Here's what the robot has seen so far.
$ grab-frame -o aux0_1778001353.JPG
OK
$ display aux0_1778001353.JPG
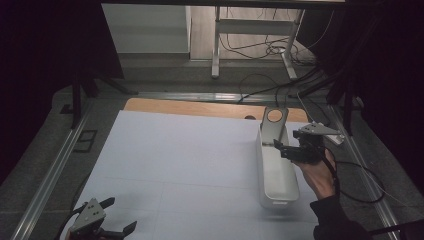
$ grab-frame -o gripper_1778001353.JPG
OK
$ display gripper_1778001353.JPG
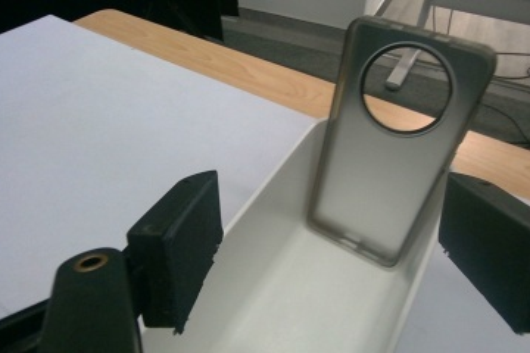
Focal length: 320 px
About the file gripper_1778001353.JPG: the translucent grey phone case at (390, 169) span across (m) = 0.08
